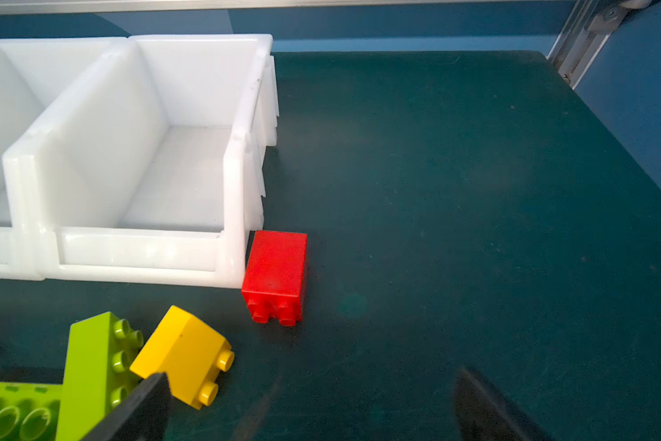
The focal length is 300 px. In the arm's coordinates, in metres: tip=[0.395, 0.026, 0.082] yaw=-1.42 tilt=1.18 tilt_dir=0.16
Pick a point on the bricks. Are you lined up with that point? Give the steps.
Bricks: pixel (181, 355)
Where the gripper would land if lowered vertically: (312, 437)
Gap right in the picture ≈ -0.065 m
Gap up in the picture ≈ 0.027 m
Picture right, in the arm's axes = (cos(yaw), sin(yaw)) = (cos(-1.42), sin(-1.42)) = (0.150, -0.989)
Picture up, in the arm's axes = (-sin(yaw), cos(yaw)) = (0.989, 0.150)
Move = gap right * picture right + gap up * picture up = -0.065 * (0.150, -0.989) + 0.027 * (0.989, 0.150) = (0.017, 0.068) m
Target = tip + move = (0.395, 0.026) + (0.017, 0.068) = (0.412, 0.094) m
Length of the move = sqrt(0.017^2 + 0.068^2) = 0.070 m
Lined up (within 0.02 m)? 0.070 >= 0.02, so no
